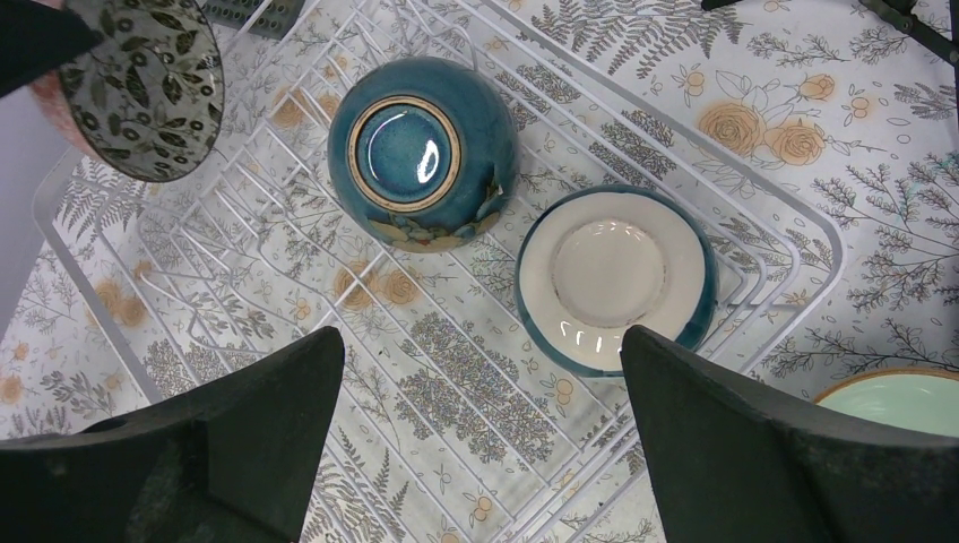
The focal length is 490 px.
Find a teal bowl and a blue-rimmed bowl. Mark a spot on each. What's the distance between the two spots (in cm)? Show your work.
Teal bowl: pixel (424, 144), depth ≈ 25.7 cm
Blue-rimmed bowl: pixel (618, 260), depth ≈ 23.9 cm
Gap across the image ≈ 11.5 cm
Depth gap = 25.7 - 23.9 = 1.8 cm
Distance = sqrt(gap across the image^2 + depth gap^2) = sqrt(11.5^2 + 1.8^2) = 11.6 cm
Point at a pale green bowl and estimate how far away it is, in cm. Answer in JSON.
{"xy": [907, 398], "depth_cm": 22.7}
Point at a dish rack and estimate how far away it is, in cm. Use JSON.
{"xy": [248, 265], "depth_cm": 42.2}
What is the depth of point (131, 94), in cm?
30.5
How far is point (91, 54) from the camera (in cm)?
28.1
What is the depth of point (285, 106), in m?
0.438
